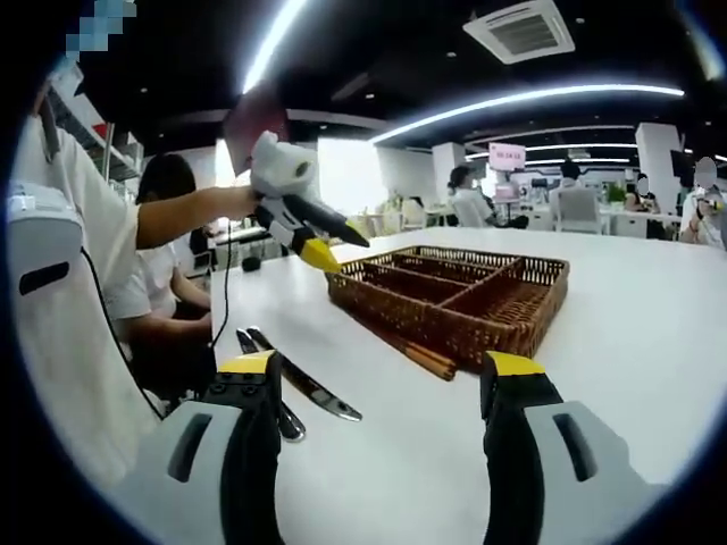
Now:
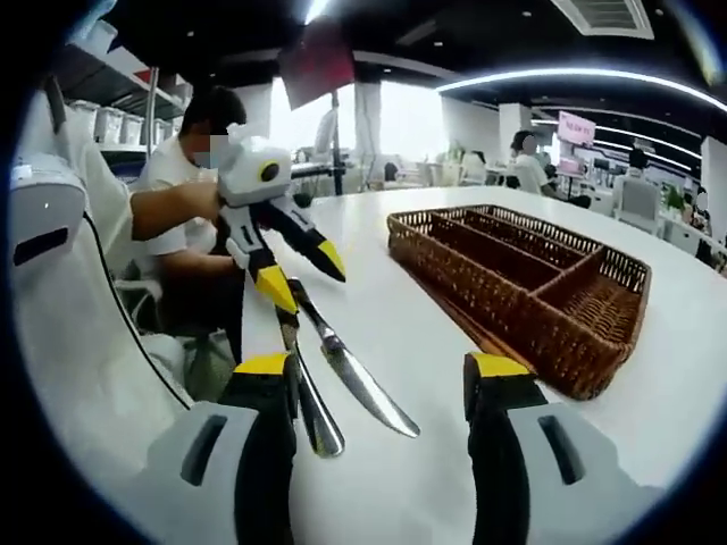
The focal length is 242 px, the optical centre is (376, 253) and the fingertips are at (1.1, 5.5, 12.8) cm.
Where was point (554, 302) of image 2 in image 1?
[465, 310]
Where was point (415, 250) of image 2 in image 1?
[351, 294]
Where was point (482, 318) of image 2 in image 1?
[406, 334]
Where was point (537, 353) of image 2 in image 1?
[455, 349]
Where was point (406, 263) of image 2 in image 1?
[345, 306]
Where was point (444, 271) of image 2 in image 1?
[373, 305]
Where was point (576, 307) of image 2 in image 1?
[495, 311]
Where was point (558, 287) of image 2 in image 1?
[466, 298]
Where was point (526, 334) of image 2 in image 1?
[441, 337]
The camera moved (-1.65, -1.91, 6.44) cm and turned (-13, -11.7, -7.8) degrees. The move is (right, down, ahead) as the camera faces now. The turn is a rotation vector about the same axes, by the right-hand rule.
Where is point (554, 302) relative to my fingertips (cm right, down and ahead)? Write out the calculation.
Same point in image 1: (465, 310)
Lens distortion: too large to triangulate
Depth ≈ 18.4 cm
Right of the camera ≈ 17.4 cm
Down from the camera ≈ 4.8 cm
Offset = (right, down, depth) - fingertips = (17.4, 4.8, 18.4) - (1.1, 5.5, 12.8) = (16.3, -0.7, 5.6) cm
Between the fingers? no
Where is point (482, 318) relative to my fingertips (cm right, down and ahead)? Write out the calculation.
Same point in image 1: (406, 334)
Lens distortion: too large to triangulate
Depth ≈ 20.0 cm
Right of the camera ≈ 9.7 cm
Down from the camera ≈ 6.0 cm
Offset = (right, down, depth) - fingertips = (9.7, 6.0, 20.0) - (1.1, 5.5, 12.8) = (8.6, 0.5, 7.2) cm
Between the fingers? no
